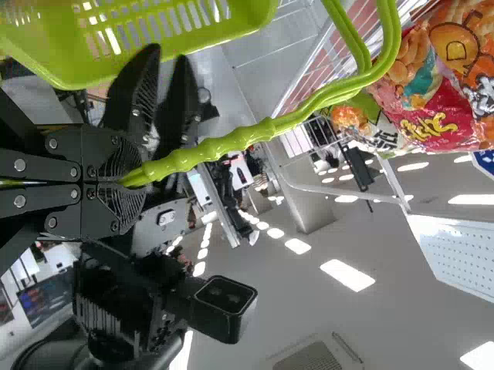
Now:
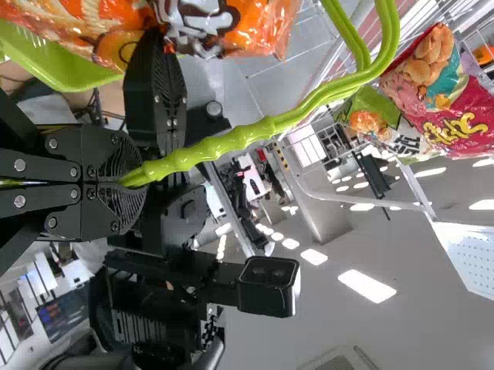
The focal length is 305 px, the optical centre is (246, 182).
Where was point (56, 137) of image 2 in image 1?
on the gripper
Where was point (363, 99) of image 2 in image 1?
hidden
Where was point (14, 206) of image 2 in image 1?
on the gripper
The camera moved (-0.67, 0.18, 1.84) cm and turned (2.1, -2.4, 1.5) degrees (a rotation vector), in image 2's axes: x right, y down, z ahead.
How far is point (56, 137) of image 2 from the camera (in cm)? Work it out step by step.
Same point in image 1: it moves with the camera, so can't triangulate
Depth ≈ 12.3 cm
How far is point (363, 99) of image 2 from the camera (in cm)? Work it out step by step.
Same point in image 1: hidden, so can't triangulate
Depth ≈ 58.7 cm
